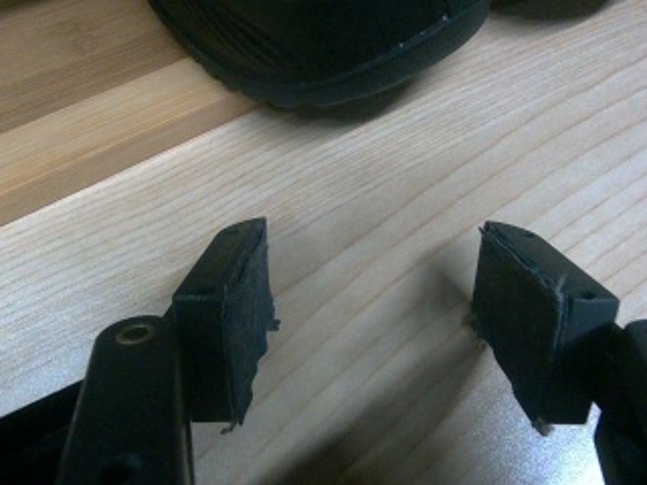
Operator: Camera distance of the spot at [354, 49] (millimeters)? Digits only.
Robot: 98
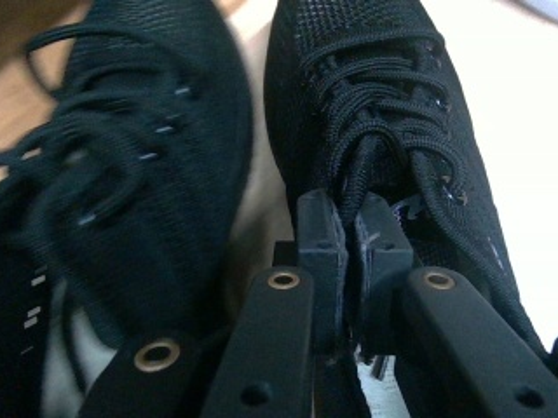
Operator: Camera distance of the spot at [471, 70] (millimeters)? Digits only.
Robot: 218
